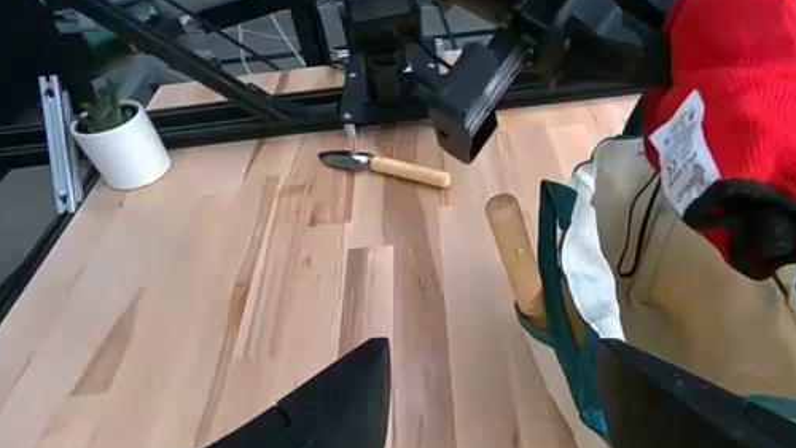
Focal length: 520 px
### The red glove - right of the hand or not? Answer yes or no.
yes

### Give the lateral move that would center the gripper on the bag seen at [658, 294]. Measure in inches. Roughly is fine.
right by 6 inches

### you need to point at the red glove - up or down in your camera picture?
up

### What's the forward offset of the red glove from the fingertips along the tool axis? Measure in inches. Roughly is fine.
3 inches

